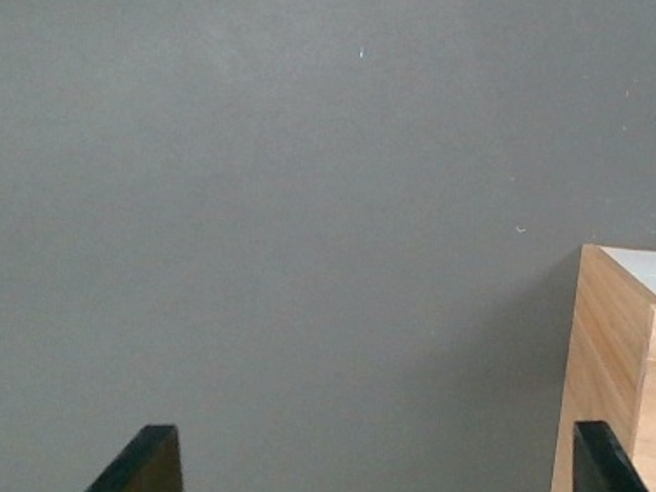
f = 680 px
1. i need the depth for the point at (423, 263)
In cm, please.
60.5 cm
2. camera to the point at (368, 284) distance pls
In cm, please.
61.8 cm
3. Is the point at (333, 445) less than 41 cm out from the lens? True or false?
false
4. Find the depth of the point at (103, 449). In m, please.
0.694 m
